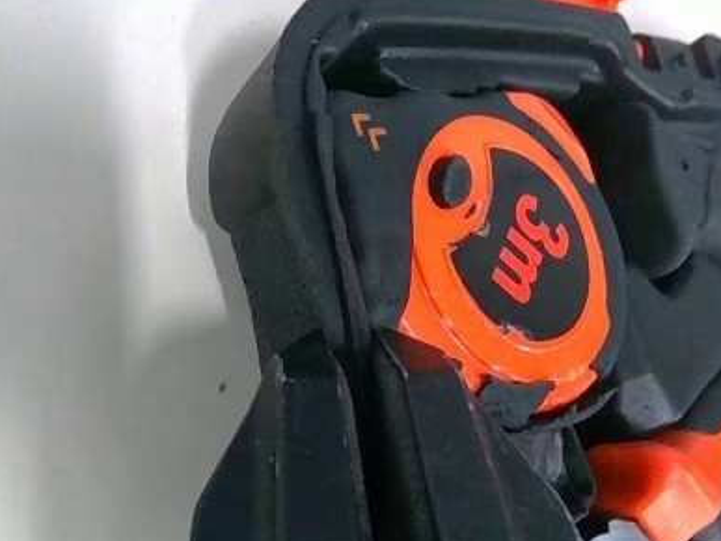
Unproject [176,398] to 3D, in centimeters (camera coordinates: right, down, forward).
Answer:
(-2.7, 1.9, 10.4)

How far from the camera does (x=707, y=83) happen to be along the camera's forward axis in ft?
0.57

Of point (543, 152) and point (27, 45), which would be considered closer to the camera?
point (27, 45)

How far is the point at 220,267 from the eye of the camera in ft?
0.38

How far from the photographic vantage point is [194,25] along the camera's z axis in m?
0.12

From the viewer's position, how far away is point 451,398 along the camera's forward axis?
7.9 centimetres

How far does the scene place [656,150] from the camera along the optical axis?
0.504 ft

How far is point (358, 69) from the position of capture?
0.12 m

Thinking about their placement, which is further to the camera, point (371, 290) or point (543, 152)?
point (543, 152)

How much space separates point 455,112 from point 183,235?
0.05 meters

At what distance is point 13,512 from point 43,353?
0.068 ft

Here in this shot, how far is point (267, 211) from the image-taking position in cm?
10.4

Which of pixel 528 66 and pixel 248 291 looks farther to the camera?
pixel 528 66

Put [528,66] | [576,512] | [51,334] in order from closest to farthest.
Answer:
[51,334], [576,512], [528,66]

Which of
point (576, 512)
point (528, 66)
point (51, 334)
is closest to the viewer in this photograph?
point (51, 334)

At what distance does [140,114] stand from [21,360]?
0.140 feet

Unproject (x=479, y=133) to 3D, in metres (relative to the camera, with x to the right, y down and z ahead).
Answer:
(0.019, -0.022, 0.125)

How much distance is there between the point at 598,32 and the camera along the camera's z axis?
15.1 centimetres

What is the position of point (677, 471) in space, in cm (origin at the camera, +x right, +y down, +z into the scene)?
(5.4, 3.4, 12.8)

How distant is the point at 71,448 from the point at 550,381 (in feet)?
0.23

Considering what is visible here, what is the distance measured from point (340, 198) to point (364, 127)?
0.53 inches

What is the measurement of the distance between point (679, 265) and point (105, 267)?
0.369ft

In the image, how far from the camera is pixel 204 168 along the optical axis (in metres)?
0.12
